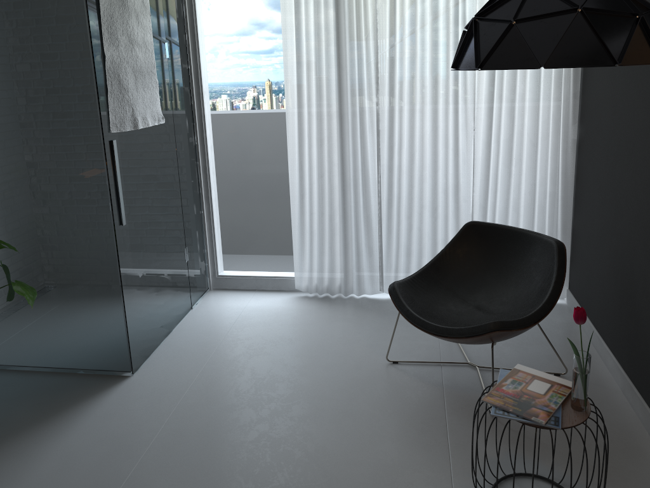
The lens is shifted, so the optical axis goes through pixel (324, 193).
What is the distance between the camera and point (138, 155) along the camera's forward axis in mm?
3102

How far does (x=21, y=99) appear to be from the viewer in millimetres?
2769

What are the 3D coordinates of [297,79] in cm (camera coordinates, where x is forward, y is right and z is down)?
(361, -18, -73)

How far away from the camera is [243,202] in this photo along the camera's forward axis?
4.05 m

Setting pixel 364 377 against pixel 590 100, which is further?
pixel 590 100

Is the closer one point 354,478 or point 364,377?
point 354,478

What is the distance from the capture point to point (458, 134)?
3575mm

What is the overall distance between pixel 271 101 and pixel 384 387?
2021 mm

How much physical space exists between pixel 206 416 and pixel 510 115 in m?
2.45

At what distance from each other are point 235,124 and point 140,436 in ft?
6.96

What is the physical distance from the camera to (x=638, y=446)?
7.68 ft

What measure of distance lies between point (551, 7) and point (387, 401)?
197 cm

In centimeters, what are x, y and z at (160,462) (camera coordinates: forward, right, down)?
(235, -69, 113)

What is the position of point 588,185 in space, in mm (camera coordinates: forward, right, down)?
(3271, 1539, -47)

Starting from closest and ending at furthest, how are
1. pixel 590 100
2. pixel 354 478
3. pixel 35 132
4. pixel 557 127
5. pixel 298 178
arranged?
pixel 354 478 < pixel 35 132 < pixel 590 100 < pixel 557 127 < pixel 298 178

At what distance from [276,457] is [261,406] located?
1.23 ft

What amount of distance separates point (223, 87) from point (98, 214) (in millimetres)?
1408

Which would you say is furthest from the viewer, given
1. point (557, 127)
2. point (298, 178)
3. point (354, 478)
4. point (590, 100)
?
point (298, 178)

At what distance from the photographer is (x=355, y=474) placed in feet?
7.36

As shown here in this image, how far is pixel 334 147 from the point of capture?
3.75 meters

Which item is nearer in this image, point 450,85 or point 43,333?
point 43,333

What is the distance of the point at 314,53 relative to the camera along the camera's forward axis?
365cm

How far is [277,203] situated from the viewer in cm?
402
